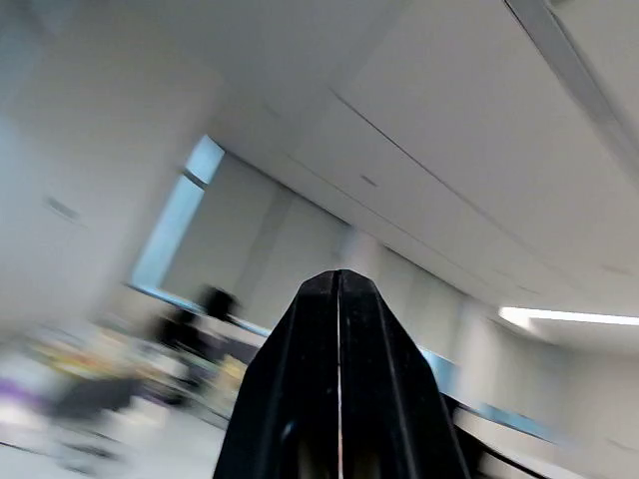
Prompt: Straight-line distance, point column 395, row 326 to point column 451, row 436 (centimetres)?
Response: 2.2

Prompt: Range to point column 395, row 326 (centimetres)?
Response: 6.6

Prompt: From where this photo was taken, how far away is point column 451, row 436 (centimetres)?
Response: 5.2

